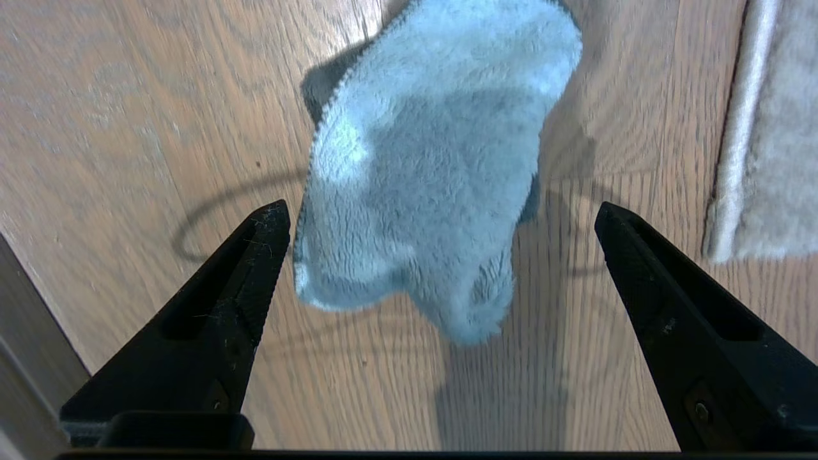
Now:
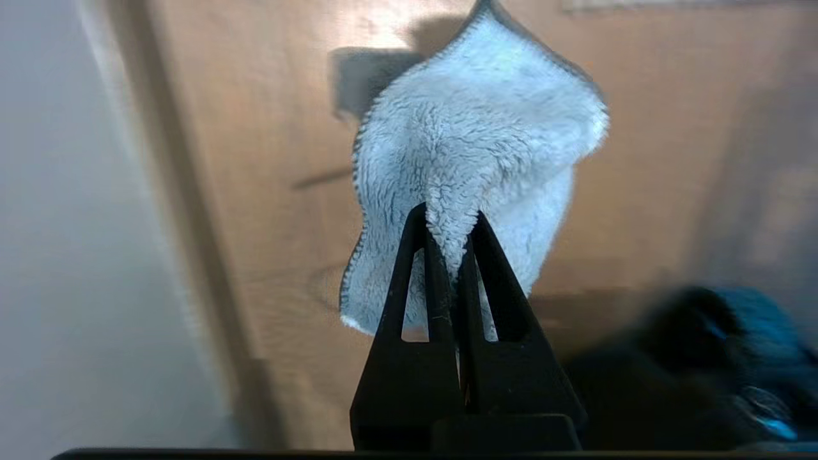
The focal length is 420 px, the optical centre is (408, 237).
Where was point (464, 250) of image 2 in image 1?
moved
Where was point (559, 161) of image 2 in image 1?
moved
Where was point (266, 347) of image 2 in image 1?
out of view
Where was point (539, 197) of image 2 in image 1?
moved
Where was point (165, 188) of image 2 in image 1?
out of view
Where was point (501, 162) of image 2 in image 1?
moved
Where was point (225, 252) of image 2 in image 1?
out of view
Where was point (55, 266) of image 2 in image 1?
out of view
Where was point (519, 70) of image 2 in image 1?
moved
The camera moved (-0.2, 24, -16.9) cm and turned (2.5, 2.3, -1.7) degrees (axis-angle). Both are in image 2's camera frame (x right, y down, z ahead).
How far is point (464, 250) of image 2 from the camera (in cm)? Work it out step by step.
In image 1: it moved, so can't triangulate
Estimated depth ≈ 10.5 cm
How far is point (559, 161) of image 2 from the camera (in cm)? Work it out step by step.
In image 1: it moved, so can't triangulate
Estimated depth ≈ 12.7 cm
